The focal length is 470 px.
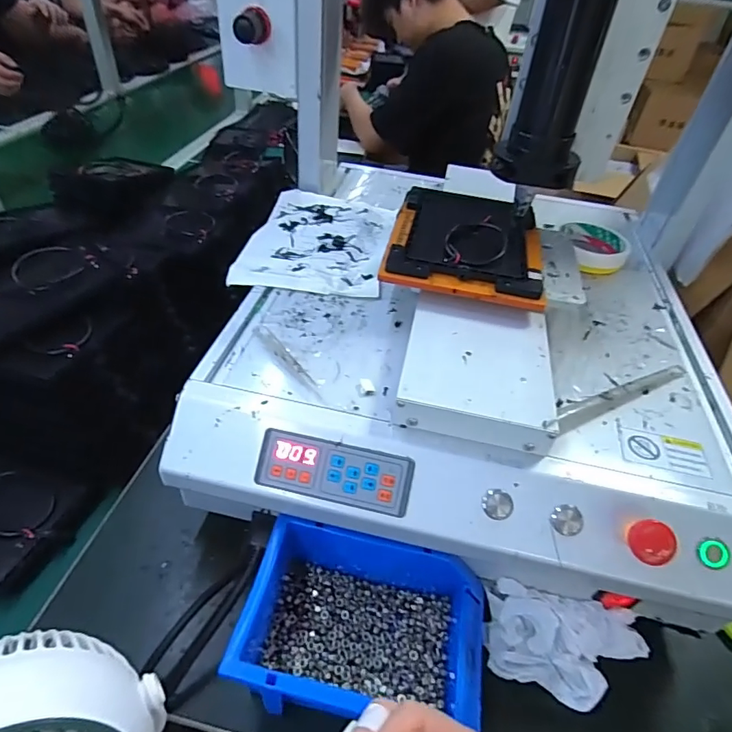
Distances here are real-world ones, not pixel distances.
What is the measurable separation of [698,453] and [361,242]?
39.2 cm

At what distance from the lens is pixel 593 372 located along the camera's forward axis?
435 millimetres

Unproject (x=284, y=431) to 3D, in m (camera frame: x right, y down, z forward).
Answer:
(-0.063, 0.051, 0.359)

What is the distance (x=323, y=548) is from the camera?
42.5 centimetres

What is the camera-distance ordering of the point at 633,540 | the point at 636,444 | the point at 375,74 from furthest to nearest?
the point at 375,74
the point at 636,444
the point at 633,540

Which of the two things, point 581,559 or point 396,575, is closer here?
point 581,559

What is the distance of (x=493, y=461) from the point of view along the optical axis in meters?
0.35

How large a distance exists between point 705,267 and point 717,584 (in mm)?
445

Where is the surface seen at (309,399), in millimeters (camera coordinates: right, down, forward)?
(-45, 27, 377)

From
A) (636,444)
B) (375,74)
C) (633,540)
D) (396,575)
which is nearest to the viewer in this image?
(633,540)

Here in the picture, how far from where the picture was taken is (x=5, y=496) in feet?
1.50

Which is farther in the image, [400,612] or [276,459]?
[400,612]

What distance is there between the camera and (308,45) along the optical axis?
1.815 feet

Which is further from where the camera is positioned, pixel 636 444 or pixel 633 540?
pixel 636 444

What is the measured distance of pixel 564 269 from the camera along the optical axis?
0.48 metres

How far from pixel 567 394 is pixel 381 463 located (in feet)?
0.59

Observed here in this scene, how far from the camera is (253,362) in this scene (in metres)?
0.40

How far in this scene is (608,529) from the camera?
0.34m

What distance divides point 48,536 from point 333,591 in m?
0.27

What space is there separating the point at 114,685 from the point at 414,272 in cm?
37.0

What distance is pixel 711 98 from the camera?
56.8 cm

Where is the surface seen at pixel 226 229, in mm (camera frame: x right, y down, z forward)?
(-196, -191, 658)

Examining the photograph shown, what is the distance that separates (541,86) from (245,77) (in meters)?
0.36
